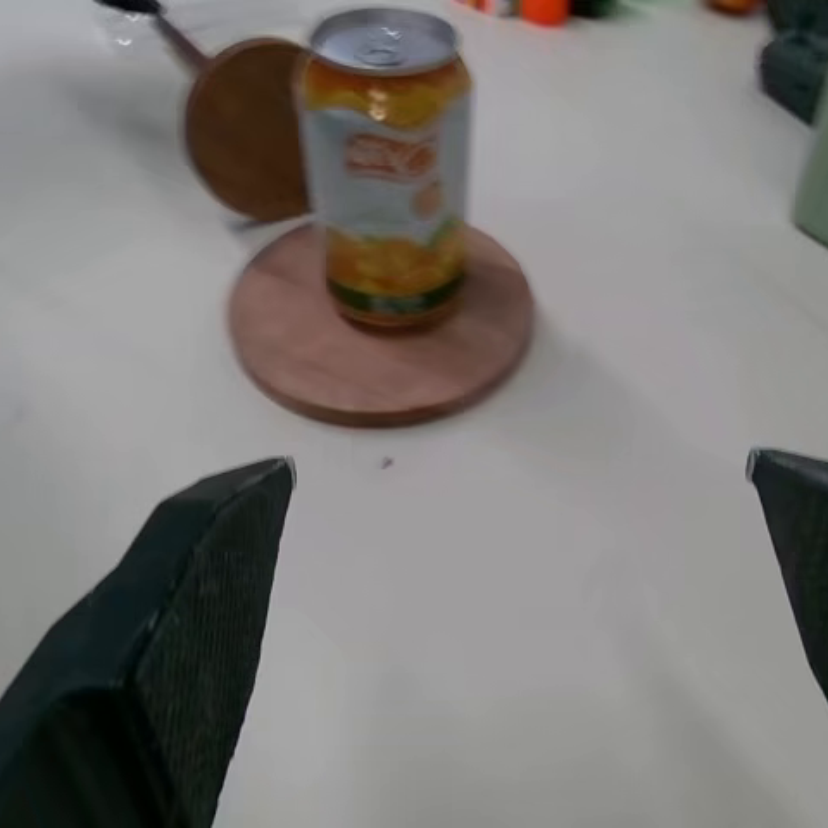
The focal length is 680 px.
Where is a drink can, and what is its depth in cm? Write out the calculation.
Position in the image: (385, 171)
Edges: (306, 168), (468, 168)
Size in the image = 468 - 306 = 162 px
Actual size: about 6.2 cm
Depth = focal length * actual size / size in the image = 680 * 6.2 / 162 = 26.0 cm
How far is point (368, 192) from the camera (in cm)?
25.2
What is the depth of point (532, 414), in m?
0.299
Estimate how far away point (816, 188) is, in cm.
37.4
